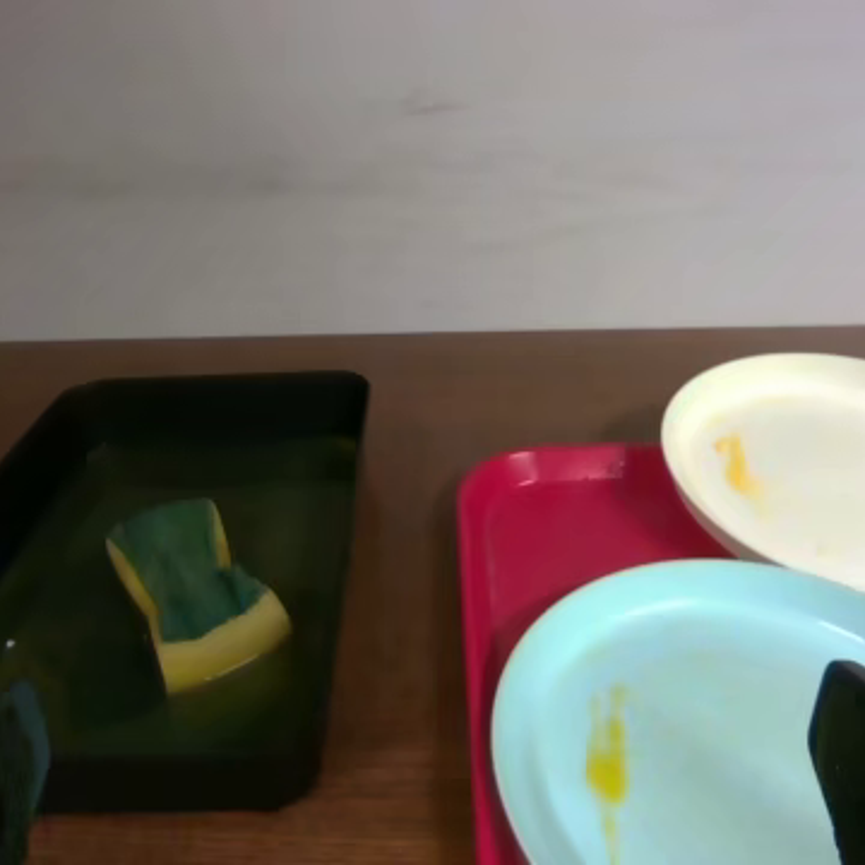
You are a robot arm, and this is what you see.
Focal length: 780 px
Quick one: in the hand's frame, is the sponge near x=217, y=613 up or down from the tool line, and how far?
Down: 0.134 metres
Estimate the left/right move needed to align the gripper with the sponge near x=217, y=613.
Left: 0.088 metres
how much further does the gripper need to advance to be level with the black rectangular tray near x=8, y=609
0.216 metres
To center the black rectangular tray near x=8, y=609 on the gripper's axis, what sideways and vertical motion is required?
Left: 0.197 metres, down: 0.159 metres
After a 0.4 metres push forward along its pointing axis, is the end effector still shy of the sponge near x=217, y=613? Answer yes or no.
No
